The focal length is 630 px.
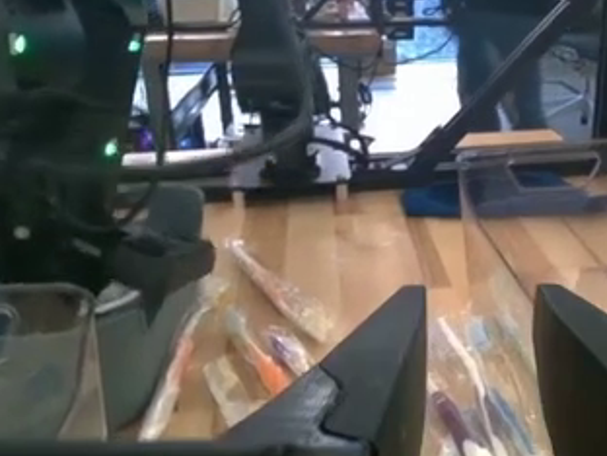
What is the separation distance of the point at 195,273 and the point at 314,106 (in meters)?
0.308

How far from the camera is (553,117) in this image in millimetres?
713

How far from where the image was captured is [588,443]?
0.075 meters

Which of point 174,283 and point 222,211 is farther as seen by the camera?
point 222,211

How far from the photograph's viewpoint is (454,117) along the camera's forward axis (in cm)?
65.9

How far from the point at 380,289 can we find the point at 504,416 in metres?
0.176

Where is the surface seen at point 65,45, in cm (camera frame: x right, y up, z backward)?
(-10.5, 8.3, -30.7)

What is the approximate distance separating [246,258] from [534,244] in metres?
0.249

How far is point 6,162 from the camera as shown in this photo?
1.066 ft

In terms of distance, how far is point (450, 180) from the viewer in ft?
2.182

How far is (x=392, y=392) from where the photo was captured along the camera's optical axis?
0.066 m

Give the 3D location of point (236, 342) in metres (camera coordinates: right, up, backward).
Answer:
(-0.043, -0.076, -0.446)

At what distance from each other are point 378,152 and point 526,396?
42.7cm

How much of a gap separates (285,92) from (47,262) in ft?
1.104

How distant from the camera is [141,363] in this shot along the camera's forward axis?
1.226 feet

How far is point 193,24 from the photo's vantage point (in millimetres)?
1969

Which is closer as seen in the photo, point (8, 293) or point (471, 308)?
point (8, 293)

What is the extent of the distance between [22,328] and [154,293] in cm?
6.1

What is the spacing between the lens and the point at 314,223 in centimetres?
61.9

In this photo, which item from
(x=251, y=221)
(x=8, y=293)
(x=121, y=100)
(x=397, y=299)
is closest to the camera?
(x=397, y=299)

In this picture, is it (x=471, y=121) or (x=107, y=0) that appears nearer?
(x=107, y=0)

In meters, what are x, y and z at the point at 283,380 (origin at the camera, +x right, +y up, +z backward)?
(-0.010, -0.093, -0.399)

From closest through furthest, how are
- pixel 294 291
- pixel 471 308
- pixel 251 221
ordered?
1. pixel 471 308
2. pixel 294 291
3. pixel 251 221
